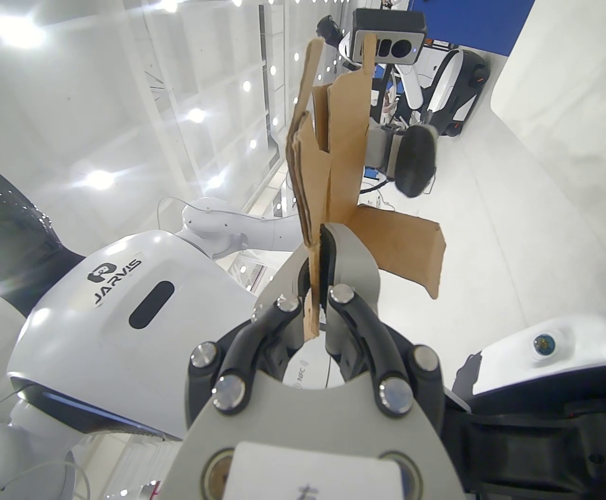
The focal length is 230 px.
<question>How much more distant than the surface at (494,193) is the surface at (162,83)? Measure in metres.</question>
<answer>2.3</answer>
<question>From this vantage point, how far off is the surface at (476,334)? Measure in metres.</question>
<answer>1.2</answer>
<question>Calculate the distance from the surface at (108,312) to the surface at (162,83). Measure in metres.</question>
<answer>5.1</answer>
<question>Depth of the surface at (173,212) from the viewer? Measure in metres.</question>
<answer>4.6</answer>
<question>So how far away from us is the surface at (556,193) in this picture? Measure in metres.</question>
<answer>0.9</answer>
